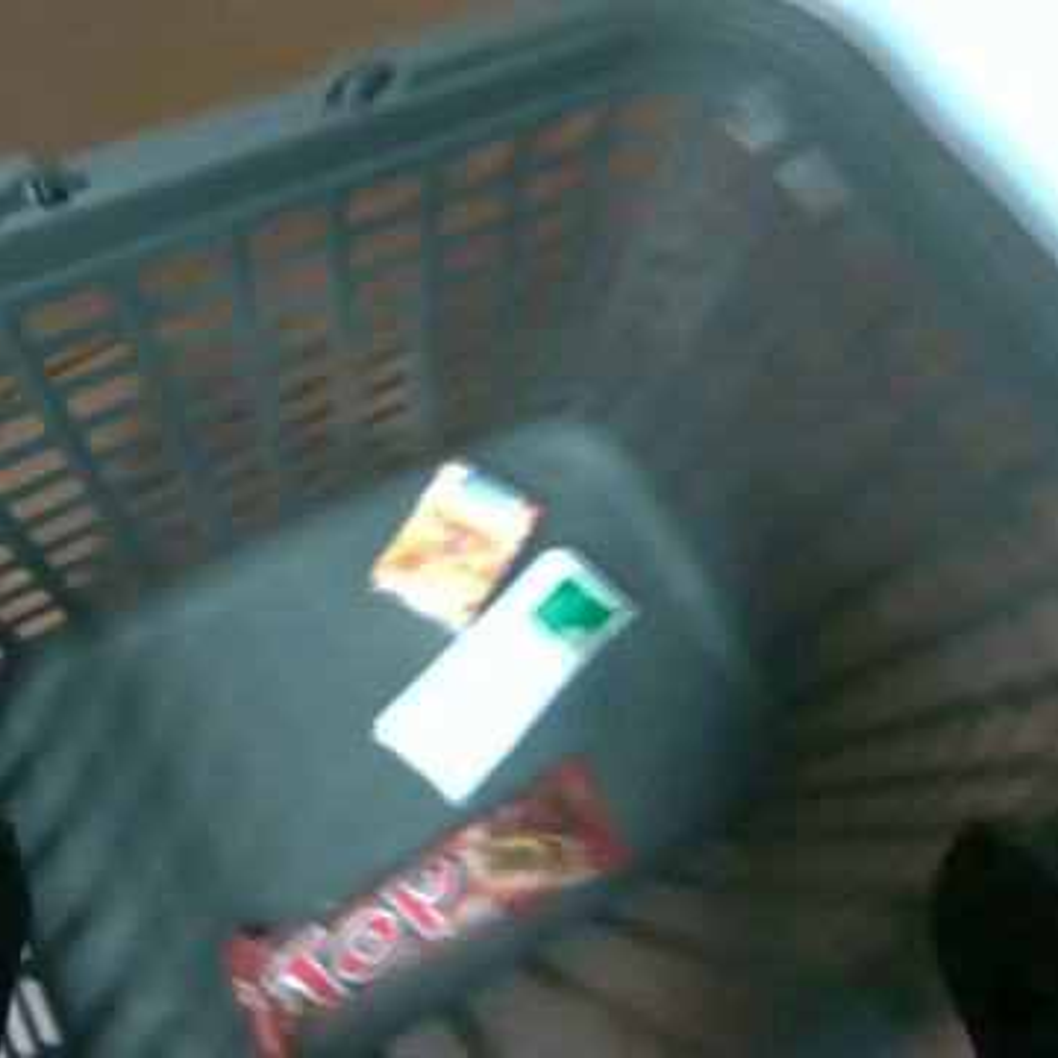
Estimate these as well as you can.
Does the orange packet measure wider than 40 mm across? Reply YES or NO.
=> YES.
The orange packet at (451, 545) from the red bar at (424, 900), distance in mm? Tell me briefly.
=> I get 162 mm.
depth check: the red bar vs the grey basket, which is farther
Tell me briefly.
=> The farther one is the red bar.
